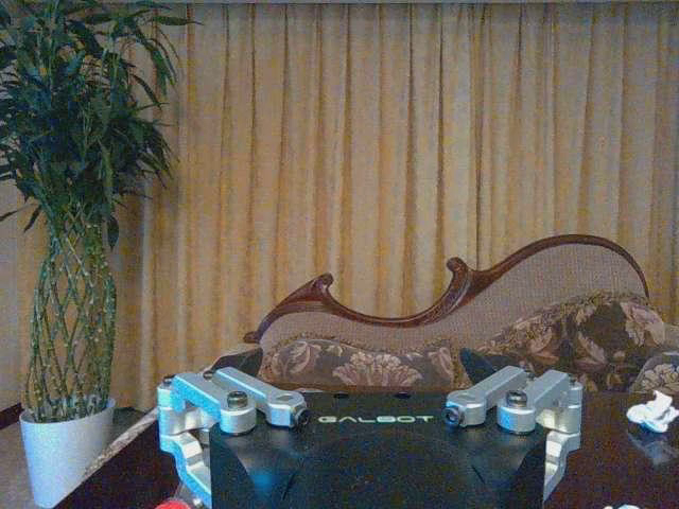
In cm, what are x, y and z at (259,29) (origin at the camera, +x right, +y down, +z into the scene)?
(-45.4, -127.6, 229.6)

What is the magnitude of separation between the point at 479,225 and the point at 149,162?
1.715 m

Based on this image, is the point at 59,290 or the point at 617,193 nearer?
the point at 59,290

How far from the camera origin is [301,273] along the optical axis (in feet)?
7.603

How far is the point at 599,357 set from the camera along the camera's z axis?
1.442 metres

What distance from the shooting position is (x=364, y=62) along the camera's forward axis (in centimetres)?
227.7

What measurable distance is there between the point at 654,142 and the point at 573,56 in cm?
64.1

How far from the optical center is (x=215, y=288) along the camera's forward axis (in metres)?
2.366

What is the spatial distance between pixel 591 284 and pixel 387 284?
0.984m

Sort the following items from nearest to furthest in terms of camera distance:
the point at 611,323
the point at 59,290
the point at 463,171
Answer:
the point at 611,323 → the point at 59,290 → the point at 463,171

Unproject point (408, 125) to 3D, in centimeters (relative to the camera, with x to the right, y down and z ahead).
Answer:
(36.8, -73.0, 227.2)

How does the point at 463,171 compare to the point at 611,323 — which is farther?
the point at 463,171

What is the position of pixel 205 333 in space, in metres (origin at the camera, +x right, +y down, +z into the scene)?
(-0.774, 0.420, 2.373)

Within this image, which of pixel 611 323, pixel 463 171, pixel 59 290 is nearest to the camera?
pixel 611 323

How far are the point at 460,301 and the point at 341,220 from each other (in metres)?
0.829

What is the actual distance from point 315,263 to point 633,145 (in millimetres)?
1850

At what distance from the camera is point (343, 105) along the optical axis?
7.494 ft

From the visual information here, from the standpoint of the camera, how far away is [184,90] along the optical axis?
2315 millimetres

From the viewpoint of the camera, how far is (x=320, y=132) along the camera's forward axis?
229.2 cm

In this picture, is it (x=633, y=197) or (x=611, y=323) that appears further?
(x=633, y=197)

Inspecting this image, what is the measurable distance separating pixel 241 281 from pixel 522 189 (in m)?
1.647

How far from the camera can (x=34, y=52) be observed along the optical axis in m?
1.559

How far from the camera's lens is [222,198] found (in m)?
2.335
